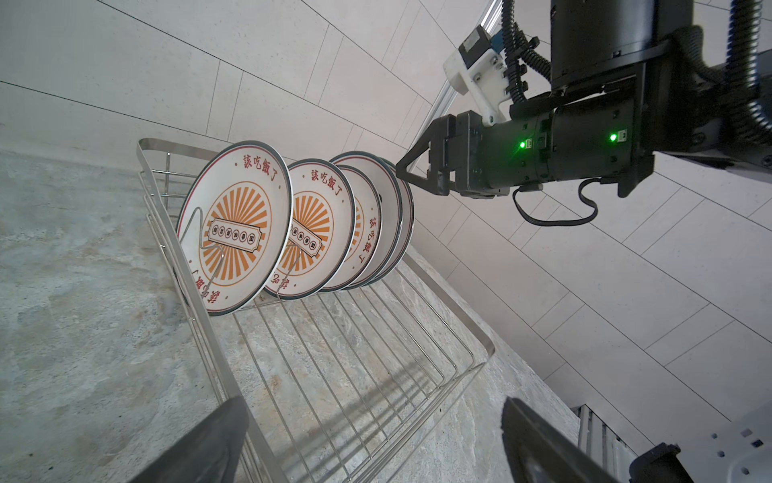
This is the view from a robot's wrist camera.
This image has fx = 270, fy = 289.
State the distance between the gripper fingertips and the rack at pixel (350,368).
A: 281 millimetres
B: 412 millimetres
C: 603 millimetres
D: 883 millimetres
A
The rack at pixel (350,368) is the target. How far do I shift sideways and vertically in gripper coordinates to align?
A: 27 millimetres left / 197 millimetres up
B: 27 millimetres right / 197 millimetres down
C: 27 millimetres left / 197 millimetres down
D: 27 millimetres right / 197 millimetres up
C
